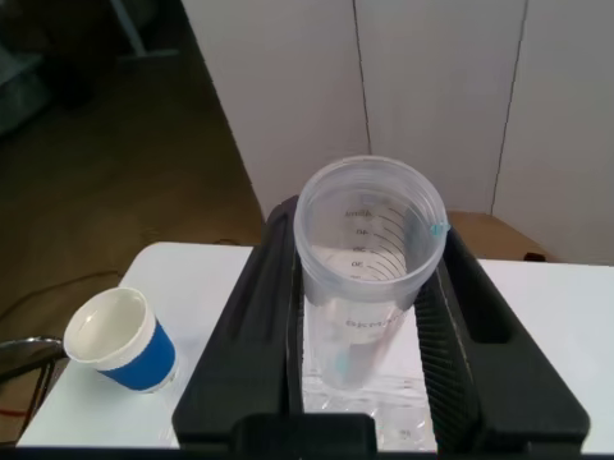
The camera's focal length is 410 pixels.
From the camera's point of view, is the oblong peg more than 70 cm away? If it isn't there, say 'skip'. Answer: skip
